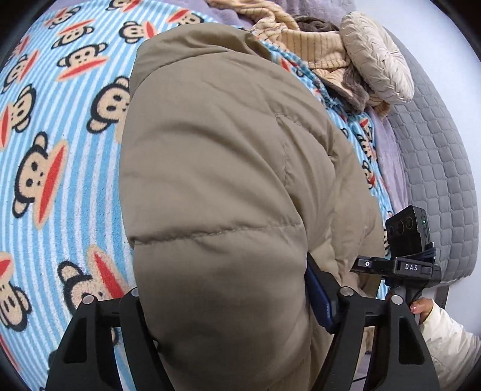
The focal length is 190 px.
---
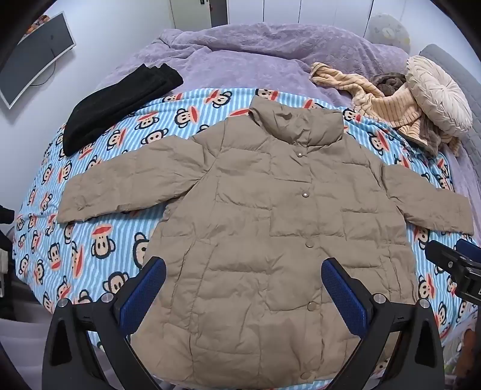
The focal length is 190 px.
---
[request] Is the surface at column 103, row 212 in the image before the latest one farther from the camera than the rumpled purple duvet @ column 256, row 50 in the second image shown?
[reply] No.
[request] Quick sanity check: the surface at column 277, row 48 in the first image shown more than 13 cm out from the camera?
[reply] Yes.
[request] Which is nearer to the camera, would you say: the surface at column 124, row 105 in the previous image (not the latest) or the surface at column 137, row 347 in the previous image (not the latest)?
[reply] surface at column 137, row 347 in the previous image (not the latest)
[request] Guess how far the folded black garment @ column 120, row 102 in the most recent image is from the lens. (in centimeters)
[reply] 44.3
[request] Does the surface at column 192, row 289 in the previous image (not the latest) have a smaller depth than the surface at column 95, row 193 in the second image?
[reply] Yes.
